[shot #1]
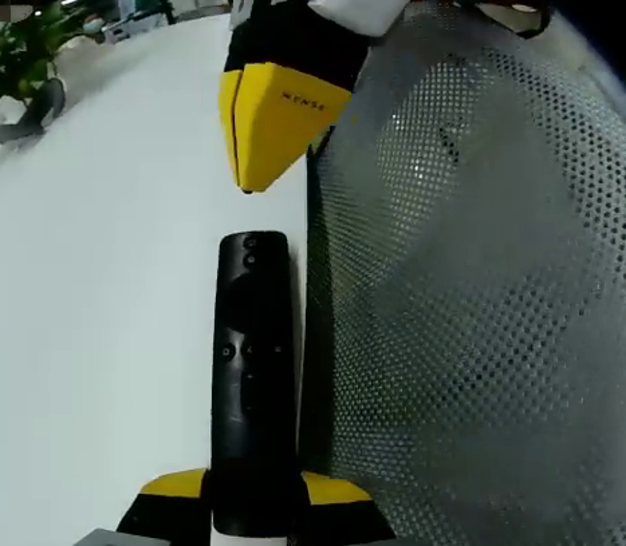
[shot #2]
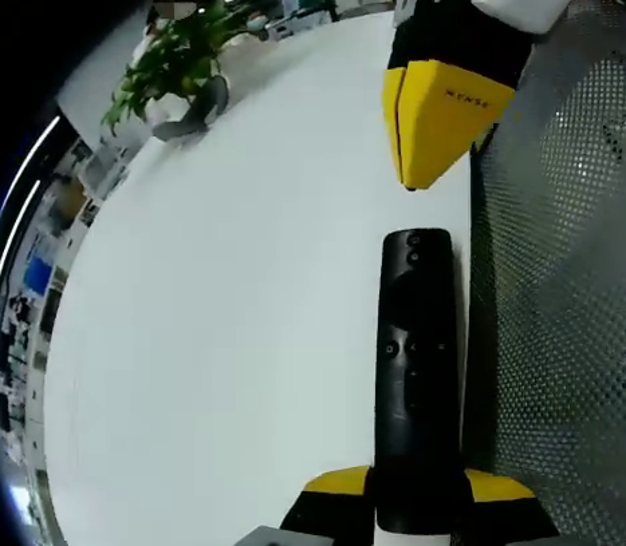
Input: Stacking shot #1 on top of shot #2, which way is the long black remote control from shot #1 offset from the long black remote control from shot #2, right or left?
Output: left
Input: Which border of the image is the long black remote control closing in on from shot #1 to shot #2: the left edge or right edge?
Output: right edge
